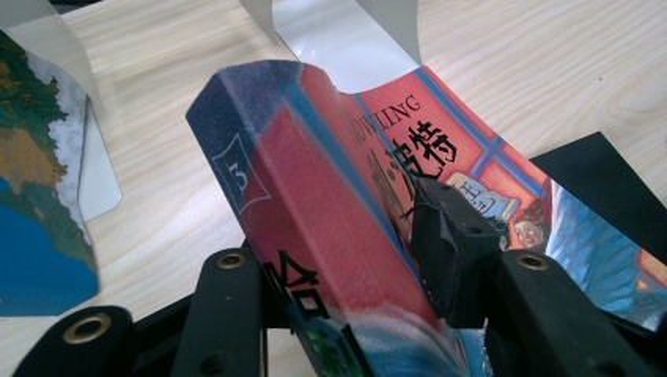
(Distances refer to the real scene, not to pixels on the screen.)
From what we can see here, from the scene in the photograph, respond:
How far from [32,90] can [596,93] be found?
42.4cm

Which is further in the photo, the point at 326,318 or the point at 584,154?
the point at 584,154

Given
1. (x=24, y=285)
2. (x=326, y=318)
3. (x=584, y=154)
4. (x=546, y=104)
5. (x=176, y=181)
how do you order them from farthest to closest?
(x=546, y=104)
(x=176, y=181)
(x=584, y=154)
(x=24, y=285)
(x=326, y=318)

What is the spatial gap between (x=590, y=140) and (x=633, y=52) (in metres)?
0.16

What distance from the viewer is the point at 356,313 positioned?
0.07 metres

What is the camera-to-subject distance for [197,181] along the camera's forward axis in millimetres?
241

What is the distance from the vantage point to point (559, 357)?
1.91 inches

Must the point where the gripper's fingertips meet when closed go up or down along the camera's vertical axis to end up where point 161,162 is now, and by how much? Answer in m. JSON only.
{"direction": "up", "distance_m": 0.026}

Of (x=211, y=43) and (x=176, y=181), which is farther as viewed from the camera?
(x=211, y=43)

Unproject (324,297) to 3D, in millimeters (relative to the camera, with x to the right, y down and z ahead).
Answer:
(-2, 22, 70)

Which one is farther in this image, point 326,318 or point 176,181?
point 176,181

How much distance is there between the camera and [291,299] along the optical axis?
0.245 ft

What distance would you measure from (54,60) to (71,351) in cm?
22.2

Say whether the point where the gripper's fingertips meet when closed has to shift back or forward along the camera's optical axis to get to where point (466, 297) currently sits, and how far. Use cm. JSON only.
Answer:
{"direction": "back", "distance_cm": 3.7}

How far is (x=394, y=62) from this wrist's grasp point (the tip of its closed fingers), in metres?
0.22

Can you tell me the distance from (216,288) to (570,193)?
0.21 m

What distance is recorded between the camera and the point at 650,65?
0.30 meters

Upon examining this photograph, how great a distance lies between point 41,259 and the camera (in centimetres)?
17.5

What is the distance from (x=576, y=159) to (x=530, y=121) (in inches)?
2.70

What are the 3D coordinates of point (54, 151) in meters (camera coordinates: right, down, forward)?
(-0.187, -0.025, 0.227)

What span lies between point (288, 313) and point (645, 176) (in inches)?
11.80

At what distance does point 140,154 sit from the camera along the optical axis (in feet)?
0.82

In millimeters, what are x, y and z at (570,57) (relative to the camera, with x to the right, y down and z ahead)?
(210, -116, 299)

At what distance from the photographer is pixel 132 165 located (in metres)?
0.24

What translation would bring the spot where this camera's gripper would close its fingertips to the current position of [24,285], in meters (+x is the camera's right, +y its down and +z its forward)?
(-0.159, 0.040, 0.051)

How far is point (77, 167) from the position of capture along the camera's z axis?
241mm

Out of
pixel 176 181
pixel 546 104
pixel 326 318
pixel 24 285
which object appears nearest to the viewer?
pixel 326 318
